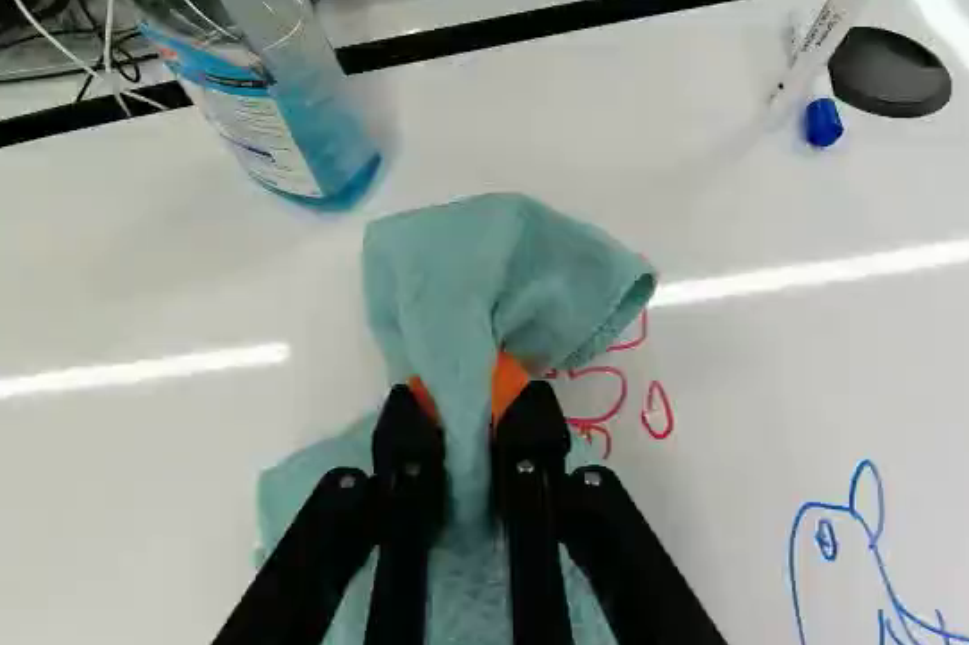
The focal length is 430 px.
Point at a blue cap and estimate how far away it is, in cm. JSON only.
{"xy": [821, 125], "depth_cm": 25.8}
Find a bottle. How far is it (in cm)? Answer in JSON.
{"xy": [242, 77], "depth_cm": 19.2}
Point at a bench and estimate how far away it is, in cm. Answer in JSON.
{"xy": [92, 513], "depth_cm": 22.0}
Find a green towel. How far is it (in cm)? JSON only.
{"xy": [478, 272], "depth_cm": 14.6}
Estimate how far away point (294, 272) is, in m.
0.27
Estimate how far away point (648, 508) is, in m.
0.20
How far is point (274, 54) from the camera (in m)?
0.19
